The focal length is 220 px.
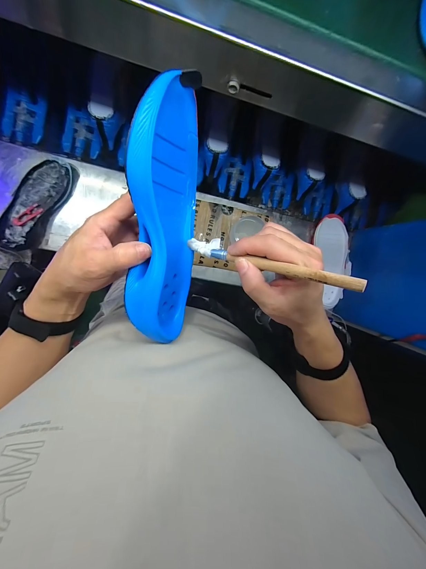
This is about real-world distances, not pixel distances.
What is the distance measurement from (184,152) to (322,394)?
35.8cm

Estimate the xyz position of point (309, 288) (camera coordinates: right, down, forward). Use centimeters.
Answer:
(8.9, 0.3, 20.6)

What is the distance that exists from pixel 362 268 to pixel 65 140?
36.30 inches

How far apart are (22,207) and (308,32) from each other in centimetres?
64.8

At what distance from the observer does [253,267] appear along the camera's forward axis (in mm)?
211

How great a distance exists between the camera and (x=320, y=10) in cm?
25.1

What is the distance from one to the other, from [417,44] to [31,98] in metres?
0.792

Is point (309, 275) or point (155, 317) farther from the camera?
point (155, 317)

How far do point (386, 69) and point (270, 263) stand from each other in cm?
30.2

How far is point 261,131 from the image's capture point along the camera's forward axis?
61.1cm

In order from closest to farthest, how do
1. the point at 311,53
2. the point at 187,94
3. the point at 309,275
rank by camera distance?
the point at 309,275 → the point at 187,94 → the point at 311,53

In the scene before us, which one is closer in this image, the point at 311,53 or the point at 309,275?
the point at 309,275

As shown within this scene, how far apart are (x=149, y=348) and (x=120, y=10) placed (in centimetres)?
74.6

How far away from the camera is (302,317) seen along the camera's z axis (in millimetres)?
228

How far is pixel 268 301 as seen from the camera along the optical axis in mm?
216

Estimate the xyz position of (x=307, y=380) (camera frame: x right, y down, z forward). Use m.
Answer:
(0.143, 0.146, 0.339)

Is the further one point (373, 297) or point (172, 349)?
point (373, 297)

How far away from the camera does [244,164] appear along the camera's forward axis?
26.68 inches

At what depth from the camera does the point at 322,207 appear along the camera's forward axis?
735 millimetres

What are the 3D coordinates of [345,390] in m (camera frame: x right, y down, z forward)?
(0.175, 0.140, 0.295)

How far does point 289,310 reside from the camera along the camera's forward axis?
0.727 ft

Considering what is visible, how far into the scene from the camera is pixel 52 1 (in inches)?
18.70

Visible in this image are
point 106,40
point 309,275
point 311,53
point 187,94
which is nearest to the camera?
point 309,275
